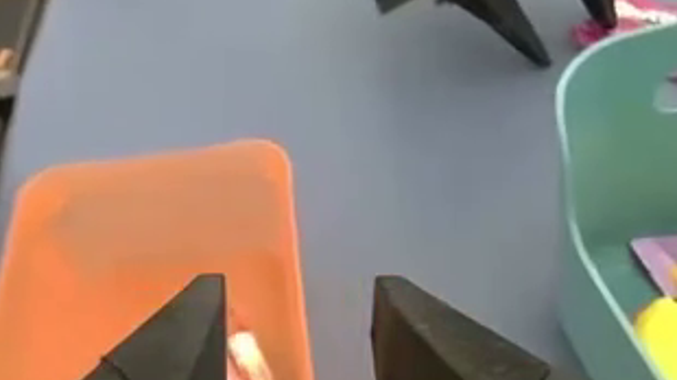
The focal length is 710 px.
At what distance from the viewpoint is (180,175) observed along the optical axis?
331 mm

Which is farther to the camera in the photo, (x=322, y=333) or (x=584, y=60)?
(x=322, y=333)

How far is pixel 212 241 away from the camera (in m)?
0.36

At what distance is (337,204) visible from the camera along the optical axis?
1.270 feet

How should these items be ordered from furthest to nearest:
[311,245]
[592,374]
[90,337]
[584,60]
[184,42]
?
[184,42]
[311,245]
[90,337]
[592,374]
[584,60]

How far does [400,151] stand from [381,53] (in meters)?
0.10

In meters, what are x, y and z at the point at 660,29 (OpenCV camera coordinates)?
(0.118, -0.060, 0.278)

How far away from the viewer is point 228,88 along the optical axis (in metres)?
0.46

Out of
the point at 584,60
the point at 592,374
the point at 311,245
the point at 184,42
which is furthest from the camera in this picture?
the point at 184,42

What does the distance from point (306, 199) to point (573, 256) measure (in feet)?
0.52

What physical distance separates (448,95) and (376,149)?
6.5cm

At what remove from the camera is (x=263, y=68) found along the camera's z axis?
475 mm

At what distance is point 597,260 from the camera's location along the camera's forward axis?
0.34 m

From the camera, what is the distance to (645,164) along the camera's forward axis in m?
0.32

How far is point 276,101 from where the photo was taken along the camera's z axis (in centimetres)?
45.0

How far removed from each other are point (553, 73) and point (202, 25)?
0.810 ft

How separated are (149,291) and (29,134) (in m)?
0.17

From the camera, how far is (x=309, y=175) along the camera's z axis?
1.326ft

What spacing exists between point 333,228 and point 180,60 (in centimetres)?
19.2

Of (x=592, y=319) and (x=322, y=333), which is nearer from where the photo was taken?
(x=592, y=319)

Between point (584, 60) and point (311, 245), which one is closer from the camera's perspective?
point (584, 60)

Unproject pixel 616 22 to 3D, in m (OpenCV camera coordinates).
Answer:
(0.175, -0.107, 0.474)

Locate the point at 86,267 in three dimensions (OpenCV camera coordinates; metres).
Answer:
(-0.131, 0.040, 0.351)
